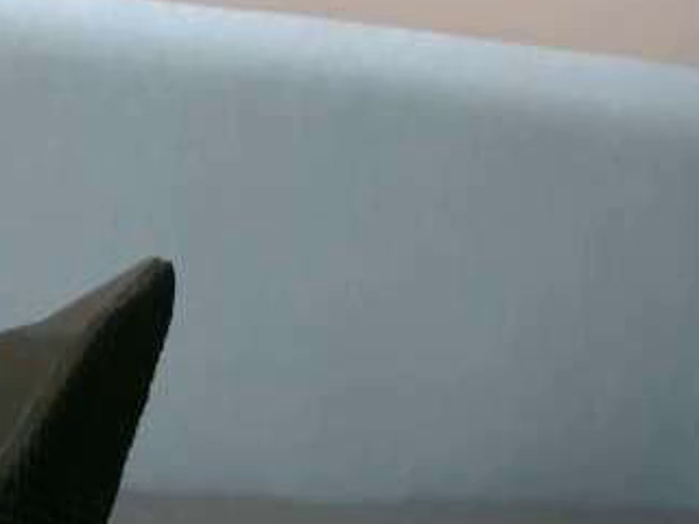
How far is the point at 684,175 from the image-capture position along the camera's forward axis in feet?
2.44

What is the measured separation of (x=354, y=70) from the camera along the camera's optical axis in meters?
0.71

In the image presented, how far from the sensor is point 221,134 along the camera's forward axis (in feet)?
2.33

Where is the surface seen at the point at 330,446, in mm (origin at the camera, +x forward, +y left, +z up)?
(793, 20, -156)

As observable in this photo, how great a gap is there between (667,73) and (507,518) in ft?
1.36

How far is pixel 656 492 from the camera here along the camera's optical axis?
831 millimetres

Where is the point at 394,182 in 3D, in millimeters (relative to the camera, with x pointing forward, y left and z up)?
(730, -47, 61)

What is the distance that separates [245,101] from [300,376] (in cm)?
22.7

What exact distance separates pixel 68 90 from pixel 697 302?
0.68 meters

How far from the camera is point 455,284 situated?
0.76 meters

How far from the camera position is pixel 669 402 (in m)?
0.80

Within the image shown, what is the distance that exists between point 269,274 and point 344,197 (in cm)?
9.8

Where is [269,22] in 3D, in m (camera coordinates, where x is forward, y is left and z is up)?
(0.731, 0.080, 0.182)

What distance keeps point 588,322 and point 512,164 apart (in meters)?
0.17

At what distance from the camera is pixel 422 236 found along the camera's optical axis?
0.74 metres

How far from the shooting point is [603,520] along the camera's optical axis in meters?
0.79

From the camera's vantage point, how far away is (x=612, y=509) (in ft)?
2.67

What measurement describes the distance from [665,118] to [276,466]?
20.10 inches
